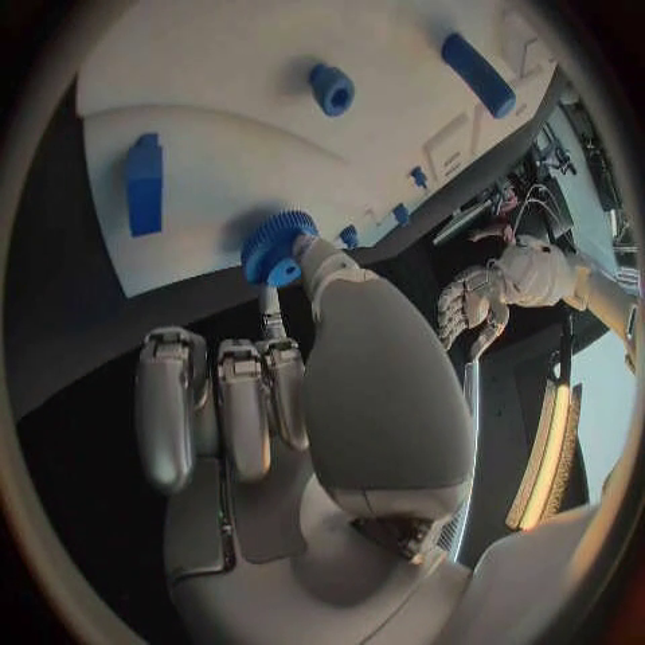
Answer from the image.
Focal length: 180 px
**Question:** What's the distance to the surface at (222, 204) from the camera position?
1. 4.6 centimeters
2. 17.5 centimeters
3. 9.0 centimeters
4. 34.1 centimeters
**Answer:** 3

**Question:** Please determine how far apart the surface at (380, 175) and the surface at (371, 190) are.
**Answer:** 1.9 centimeters.

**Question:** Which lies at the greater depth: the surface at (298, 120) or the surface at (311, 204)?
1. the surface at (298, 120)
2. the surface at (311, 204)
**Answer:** 2

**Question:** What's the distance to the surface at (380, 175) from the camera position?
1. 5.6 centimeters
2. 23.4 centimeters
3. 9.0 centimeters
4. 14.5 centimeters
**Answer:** 4

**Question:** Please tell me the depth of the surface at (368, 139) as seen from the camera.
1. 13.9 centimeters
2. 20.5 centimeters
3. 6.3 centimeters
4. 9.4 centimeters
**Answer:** 4

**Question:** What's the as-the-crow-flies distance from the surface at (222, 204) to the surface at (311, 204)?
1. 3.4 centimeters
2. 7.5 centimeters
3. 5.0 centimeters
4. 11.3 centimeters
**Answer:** 2

